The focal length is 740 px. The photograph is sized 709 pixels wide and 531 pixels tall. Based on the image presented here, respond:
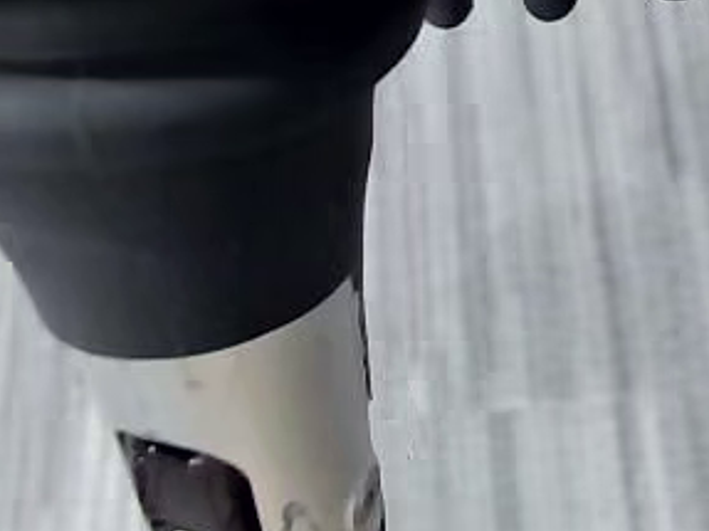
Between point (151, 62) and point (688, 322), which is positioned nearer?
point (151, 62)

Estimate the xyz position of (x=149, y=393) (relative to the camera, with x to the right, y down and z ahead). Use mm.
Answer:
(-17, 10, 68)

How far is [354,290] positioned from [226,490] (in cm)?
2.2

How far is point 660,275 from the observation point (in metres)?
0.50

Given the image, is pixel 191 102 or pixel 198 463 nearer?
pixel 191 102

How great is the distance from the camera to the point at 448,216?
0.58m

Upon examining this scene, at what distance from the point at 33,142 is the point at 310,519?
0.04m

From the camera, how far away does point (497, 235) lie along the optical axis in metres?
0.56

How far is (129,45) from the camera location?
0.155ft

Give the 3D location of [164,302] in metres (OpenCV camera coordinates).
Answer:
(-0.014, 0.003, 0.061)

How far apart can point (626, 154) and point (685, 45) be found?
0.09 metres

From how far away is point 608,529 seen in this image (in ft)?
1.63

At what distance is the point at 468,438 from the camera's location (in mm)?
548

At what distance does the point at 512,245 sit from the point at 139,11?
0.52 metres

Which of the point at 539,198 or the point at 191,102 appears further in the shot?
the point at 539,198

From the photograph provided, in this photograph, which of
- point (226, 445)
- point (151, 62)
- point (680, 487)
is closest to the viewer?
point (151, 62)

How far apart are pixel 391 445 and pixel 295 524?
0.51 m

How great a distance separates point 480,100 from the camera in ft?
1.91

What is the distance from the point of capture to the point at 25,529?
2.330 feet

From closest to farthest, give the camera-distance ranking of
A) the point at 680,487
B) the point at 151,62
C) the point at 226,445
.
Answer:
the point at 151,62, the point at 226,445, the point at 680,487

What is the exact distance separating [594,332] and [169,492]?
47.9 centimetres

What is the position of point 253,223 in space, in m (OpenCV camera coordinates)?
(-0.007, -0.003, 0.056)

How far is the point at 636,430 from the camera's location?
0.50 metres
